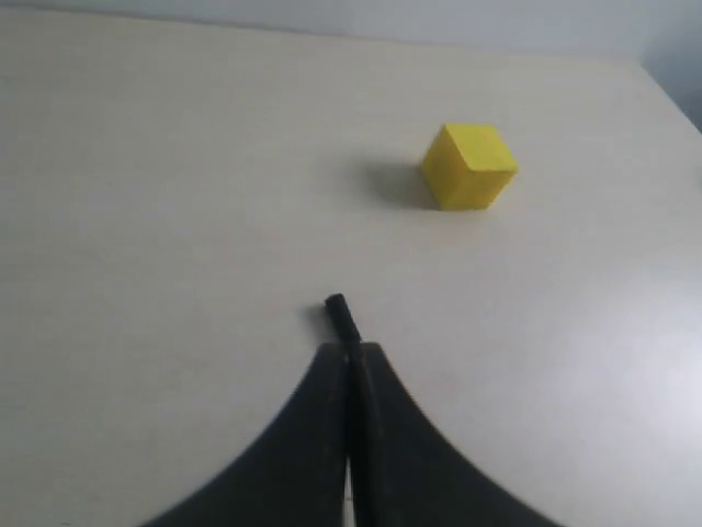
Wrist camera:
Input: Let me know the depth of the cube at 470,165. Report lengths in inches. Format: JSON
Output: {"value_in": 19.6}
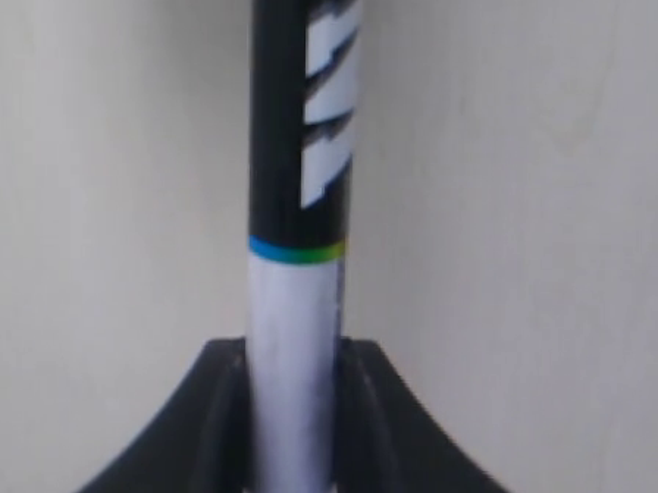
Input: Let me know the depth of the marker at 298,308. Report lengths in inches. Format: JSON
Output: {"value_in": 3.8}
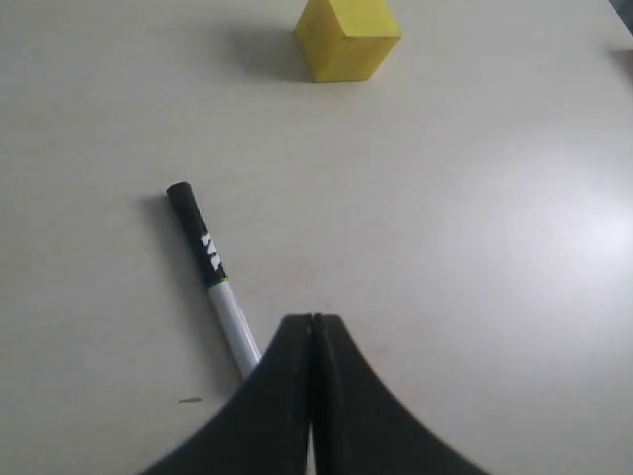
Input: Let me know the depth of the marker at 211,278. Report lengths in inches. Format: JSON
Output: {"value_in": 13.2}
